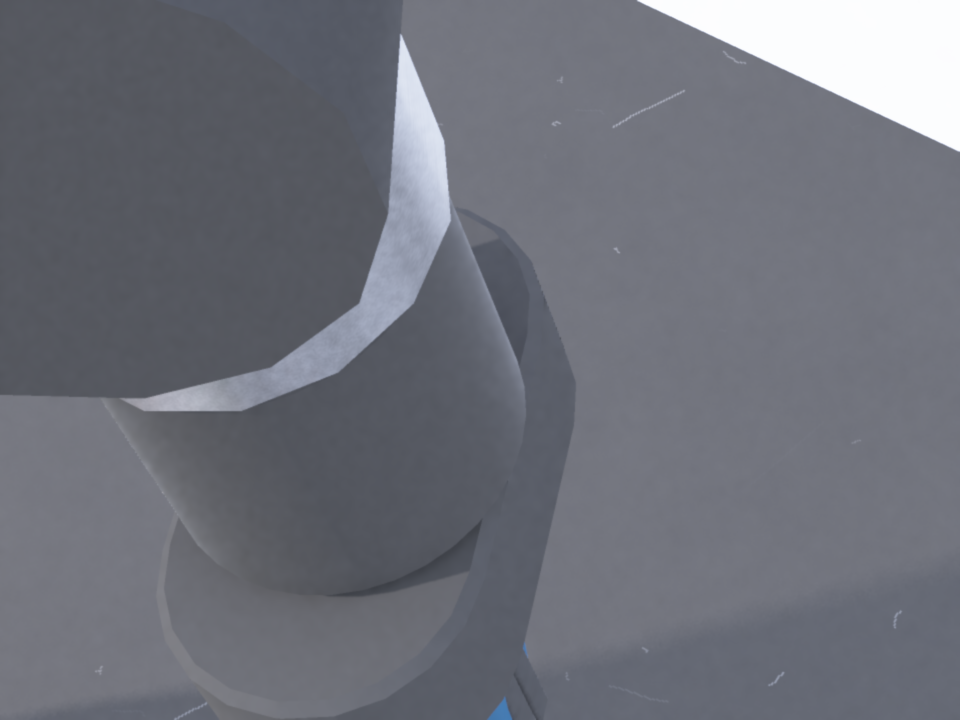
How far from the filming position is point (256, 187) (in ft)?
1.02

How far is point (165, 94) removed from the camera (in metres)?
0.30

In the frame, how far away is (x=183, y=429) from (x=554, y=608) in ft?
1.45

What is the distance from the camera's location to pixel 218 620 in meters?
0.44

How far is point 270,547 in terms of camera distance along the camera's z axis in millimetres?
420

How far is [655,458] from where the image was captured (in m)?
0.85

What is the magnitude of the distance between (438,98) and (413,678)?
1.730 feet

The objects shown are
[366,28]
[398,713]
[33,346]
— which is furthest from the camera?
[398,713]

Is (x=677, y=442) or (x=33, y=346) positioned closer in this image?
(x=33, y=346)

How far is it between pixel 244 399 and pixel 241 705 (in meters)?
0.07

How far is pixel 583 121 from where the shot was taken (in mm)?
928

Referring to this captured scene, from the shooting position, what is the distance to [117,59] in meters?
0.29

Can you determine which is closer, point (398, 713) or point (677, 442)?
point (398, 713)

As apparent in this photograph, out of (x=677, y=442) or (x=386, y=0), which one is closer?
(x=386, y=0)

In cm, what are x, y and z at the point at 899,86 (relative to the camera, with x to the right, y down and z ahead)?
(31.5, -20.6, 200.1)

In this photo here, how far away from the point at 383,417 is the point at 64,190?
9.5 cm

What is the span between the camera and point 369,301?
1.234 feet

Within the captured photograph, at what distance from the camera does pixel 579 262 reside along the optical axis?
0.90m

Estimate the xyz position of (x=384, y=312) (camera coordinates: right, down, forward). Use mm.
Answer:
(-14, -7, 380)

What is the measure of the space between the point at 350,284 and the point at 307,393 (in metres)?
0.06

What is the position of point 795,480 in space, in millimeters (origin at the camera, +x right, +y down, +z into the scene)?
(101, 38, 848)

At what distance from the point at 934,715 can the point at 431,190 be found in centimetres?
46.4

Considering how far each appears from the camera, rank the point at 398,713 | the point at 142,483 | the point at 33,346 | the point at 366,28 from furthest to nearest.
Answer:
the point at 142,483, the point at 398,713, the point at 33,346, the point at 366,28
